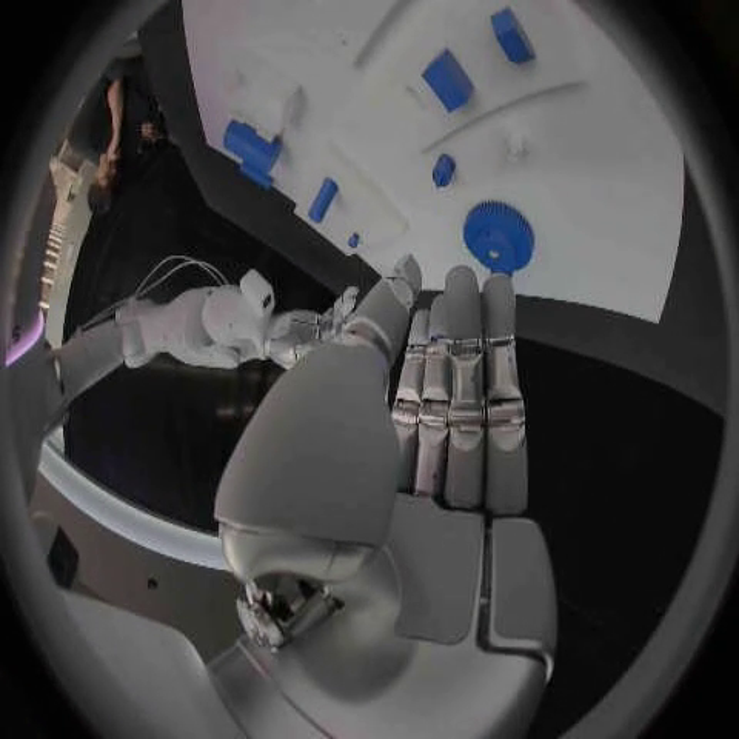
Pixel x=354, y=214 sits 22 cm from the camera.
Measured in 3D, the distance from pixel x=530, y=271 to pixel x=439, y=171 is 12 cm.
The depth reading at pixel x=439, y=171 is 12 cm.
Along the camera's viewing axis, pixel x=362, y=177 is 17 cm out.
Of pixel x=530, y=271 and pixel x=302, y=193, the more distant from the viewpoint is pixel x=302, y=193.
